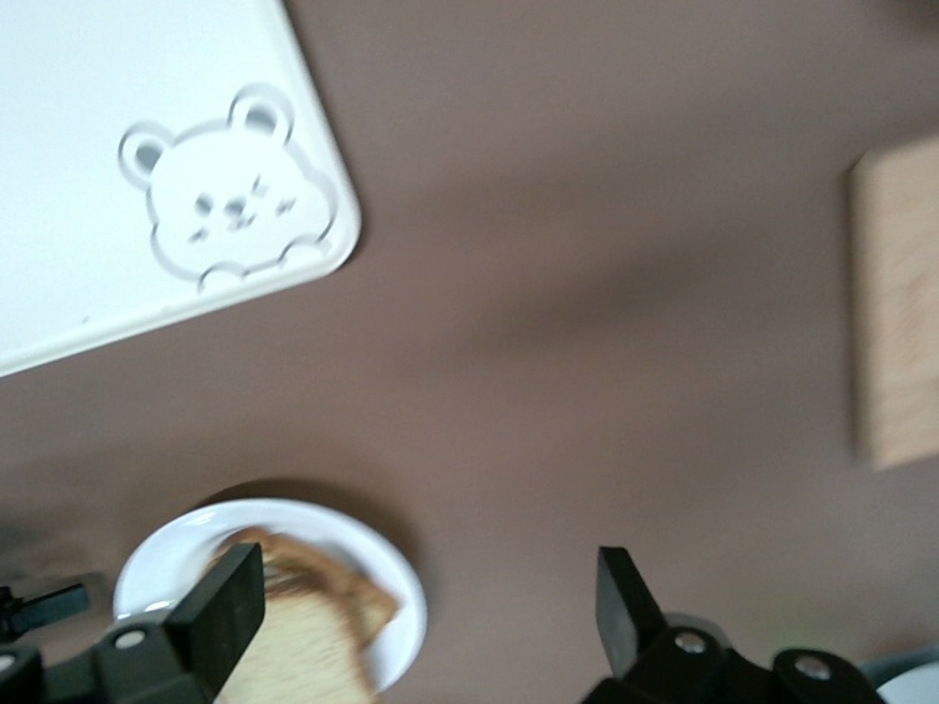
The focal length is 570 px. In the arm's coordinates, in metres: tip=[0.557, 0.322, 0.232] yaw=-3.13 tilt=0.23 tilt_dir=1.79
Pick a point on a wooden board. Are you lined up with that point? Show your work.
Wooden board: pixel (895, 179)
Going straight down, the gripper lands at: (436, 325)
Gap right in the picture ≈ 0.295 m
Gap up in the picture ≈ 0.094 m
Picture right, in the arm's axes = (cos(yaw), sin(yaw)) = (cos(-3.13), sin(-3.13)) = (-1.000, -0.012)
Picture up, in the arm's axes = (-sin(yaw), cos(yaw)) = (0.012, -1.000)
Move = gap right * picture right + gap up * picture up = 0.295 * (-1.000, -0.012) + 0.094 * (0.012, -1.000) = (-0.294, -0.098) m
Target = tip + move = (0.557, 0.322) + (-0.294, -0.098) = (0.263, 0.224) m
Length of the move = sqrt((-0.294)^2 + (-0.098)^2) = 0.310 m
Lined up (within 0.02 m)? 0.310 >= 0.02, so no
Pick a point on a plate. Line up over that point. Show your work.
Plate: pixel (162, 571)
Going straight down, the gripper lands at: (436, 325)
Gap right in the picture ≈ -0.204 m
Gap up in the picture ≈ -0.175 m
Picture right, in the arm's axes = (cos(yaw), sin(yaw)) = (cos(-3.13), sin(-3.13)) = (-1.000, -0.012)
Picture up, in the arm's axes = (-sin(yaw), cos(yaw)) = (0.012, -1.000)
Move = gap right * picture right + gap up * picture up = -0.204 * (-1.000, -0.012) + (-0.175) * (0.012, -1.000) = (0.202, 0.177) m
Target = tip + move = (0.557, 0.322) + (0.202, 0.177) = (0.759, 0.499) m
Length of the move = sqrt(0.202^2 + 0.177^2) = 0.269 m
Lined up to begin with (within 0.02 m)? 0.269 >= 0.02, so no
